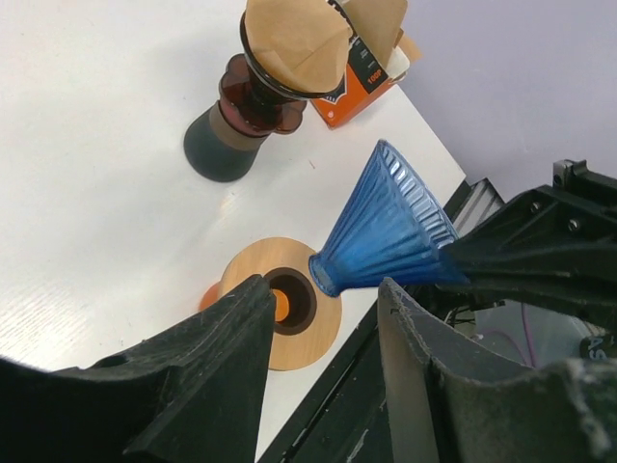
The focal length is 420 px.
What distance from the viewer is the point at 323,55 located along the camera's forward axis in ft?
1.256

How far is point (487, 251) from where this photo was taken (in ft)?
0.761

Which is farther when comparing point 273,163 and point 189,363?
point 273,163

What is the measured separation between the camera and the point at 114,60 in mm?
520

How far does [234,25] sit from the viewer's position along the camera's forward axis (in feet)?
2.075

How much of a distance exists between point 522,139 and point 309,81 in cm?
56.1

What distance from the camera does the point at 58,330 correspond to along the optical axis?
40.8cm

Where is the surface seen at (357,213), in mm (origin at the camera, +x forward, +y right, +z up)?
(232, 27, 10)

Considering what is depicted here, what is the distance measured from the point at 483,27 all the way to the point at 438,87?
0.134 meters

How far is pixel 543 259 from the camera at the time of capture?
0.210 meters

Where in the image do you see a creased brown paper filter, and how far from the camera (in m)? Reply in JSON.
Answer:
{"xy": [294, 39], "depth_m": 0.375}

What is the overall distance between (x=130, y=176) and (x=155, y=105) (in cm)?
10.2

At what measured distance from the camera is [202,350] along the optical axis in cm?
8.3

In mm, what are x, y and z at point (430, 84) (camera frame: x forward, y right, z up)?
(801, 238, 287)

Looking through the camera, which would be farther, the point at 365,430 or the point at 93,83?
the point at 365,430

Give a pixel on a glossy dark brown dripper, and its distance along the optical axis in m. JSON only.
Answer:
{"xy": [255, 96], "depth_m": 0.427}

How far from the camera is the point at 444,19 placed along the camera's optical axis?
0.717 metres

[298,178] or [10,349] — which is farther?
[298,178]

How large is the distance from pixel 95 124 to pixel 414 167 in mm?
502
